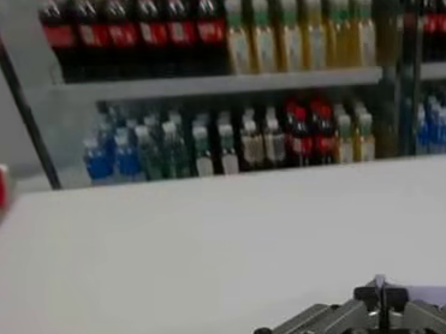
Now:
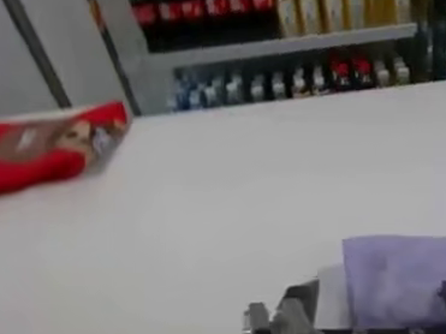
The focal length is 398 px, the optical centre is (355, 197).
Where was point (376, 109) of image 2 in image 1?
[384, 195]
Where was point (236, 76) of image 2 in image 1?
[174, 114]
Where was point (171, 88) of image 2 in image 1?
[92, 123]
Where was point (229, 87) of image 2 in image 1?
[165, 126]
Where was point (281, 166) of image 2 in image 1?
[260, 303]
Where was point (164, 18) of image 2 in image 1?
[86, 43]
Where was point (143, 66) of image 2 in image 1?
[56, 96]
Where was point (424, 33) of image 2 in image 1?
[391, 81]
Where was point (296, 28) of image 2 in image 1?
[248, 65]
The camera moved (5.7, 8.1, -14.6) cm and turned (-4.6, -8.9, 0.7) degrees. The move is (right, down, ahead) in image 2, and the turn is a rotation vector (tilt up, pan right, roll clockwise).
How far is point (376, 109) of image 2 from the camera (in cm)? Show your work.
Match in image 1: (384, 195)
Lens distortion: small
With the camera's turn undone = (384, 195) rotated by (4.6, 8.9, -0.7) degrees = (447, 162)
Shift in x = 447 − 376 = 71 px
Pixels from centre = 447 − 355 = 92 px
Depth = (focal length × move right − pixels from centre × move ahead) / shift = (398 × 5.7 − 92 × (-14.6)) / 71 = (2268.6 − (-1343.2)) / 71 = 3611.8 / 71 = 50.9 cm
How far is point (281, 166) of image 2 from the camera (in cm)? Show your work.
Match in image 1: (260, 303)
Lens distortion: small
With the camera's turn undone = (260, 303) rotated by (4.6, 8.9, -0.7) degrees = (326, 268)
Shift in y = 268 − 166 = 102 px
Pixels from centre = 268 − 197 = 71 px
Depth = (focal length × move down − pixels from centre × move ahead) / shift = (398 × 8.1 − 71 × (-14.6)) / 102 = (3223.8 − (-1036.6)) / 102 = 4260.4 / 102 = 41.8 cm
